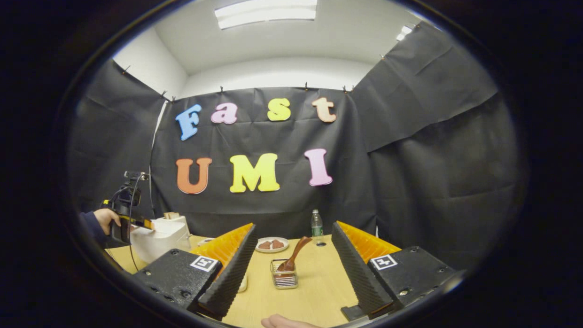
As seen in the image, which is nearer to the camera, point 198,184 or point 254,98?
point 198,184

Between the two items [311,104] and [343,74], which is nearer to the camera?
[311,104]

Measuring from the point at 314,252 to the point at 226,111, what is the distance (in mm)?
1288

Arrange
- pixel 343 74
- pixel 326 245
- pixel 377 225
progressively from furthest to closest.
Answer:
pixel 343 74 → pixel 377 225 → pixel 326 245

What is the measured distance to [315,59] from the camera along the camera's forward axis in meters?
1.770

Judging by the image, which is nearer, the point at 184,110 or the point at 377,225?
the point at 377,225

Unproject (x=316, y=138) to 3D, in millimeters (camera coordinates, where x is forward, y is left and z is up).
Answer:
(1126, -194, 219)

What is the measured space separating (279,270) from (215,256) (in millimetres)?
373

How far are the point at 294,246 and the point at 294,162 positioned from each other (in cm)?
64.5

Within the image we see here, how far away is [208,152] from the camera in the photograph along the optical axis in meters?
1.028

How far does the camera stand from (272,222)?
945 mm

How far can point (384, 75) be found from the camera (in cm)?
72.9

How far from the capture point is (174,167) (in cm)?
92.3

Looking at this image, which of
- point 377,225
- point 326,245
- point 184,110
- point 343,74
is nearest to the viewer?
point 326,245

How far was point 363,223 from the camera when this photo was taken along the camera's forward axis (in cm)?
96.2

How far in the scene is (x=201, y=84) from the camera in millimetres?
1561

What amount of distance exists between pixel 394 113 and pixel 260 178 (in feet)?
3.447

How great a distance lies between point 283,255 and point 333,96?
142.2 centimetres

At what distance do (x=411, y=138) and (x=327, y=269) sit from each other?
868 mm

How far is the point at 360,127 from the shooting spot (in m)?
1.126

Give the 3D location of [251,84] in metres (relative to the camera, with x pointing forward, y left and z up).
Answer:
(1.198, 0.378, 0.851)

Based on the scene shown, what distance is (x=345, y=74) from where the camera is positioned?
1695mm

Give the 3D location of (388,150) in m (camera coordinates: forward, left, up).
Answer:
(0.866, -0.664, 0.108)
